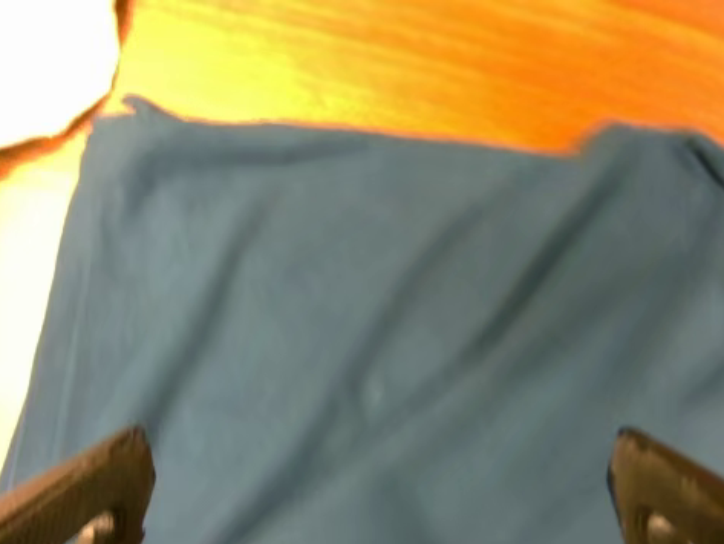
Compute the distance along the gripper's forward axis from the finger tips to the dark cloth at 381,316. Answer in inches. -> 6.7
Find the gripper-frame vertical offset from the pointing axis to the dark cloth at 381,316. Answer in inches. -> 2.8 down
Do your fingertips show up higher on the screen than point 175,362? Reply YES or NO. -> NO
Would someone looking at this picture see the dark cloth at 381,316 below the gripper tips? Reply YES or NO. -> NO
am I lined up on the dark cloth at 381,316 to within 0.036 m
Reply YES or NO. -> NO
